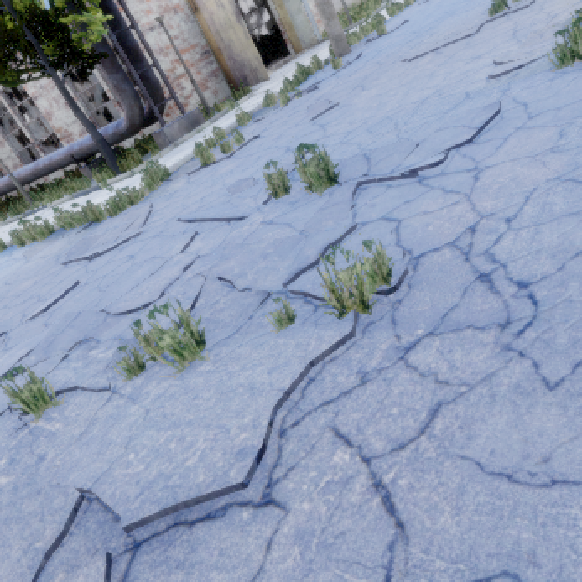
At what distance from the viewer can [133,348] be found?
4104 millimetres

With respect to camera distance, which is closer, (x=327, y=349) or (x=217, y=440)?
(x=217, y=440)

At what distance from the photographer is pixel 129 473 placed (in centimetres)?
293

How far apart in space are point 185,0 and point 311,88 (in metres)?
10.9

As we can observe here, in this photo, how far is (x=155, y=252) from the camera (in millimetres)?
7050

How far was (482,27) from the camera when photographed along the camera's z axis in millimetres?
10151

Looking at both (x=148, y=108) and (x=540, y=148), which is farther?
(x=148, y=108)

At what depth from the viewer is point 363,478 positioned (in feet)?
7.24

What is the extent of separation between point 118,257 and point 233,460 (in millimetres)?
5761

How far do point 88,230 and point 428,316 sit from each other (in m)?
9.27

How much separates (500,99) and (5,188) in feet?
71.1

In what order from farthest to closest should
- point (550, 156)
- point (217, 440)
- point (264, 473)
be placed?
point (550, 156), point (217, 440), point (264, 473)

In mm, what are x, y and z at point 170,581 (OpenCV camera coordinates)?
(-501, 1229, 2243)

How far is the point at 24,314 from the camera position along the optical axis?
7.43 m

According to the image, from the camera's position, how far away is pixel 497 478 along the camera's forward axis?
1896 millimetres

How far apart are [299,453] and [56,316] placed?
500cm

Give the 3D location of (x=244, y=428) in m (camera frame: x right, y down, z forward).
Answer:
(-0.23, 0.72, 2.76)

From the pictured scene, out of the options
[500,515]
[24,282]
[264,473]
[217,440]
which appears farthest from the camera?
[24,282]

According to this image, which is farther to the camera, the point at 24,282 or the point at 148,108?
the point at 148,108

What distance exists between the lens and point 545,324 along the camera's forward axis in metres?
2.47

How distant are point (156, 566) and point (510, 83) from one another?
20.1 ft

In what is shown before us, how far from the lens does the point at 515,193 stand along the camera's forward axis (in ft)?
12.3

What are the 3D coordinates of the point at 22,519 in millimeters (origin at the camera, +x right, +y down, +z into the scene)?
(-1479, 1280, 3047)
